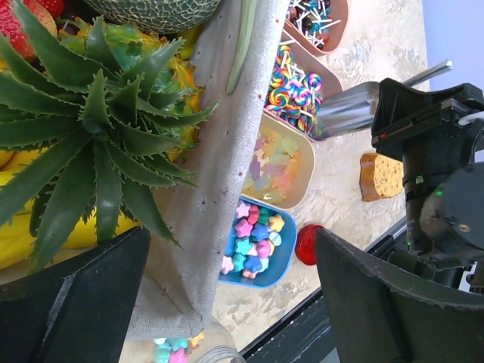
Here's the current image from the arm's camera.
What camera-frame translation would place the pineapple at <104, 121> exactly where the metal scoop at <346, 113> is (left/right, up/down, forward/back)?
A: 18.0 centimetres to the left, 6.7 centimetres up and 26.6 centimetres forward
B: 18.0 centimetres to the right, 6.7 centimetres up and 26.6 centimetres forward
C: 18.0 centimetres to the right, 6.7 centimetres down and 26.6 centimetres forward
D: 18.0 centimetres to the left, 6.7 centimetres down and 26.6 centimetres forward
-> B
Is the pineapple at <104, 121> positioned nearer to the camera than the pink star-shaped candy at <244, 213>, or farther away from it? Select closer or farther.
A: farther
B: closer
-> B
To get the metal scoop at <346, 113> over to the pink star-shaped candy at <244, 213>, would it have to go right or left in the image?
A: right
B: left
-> B
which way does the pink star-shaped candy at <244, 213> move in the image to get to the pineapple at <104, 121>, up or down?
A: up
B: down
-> A
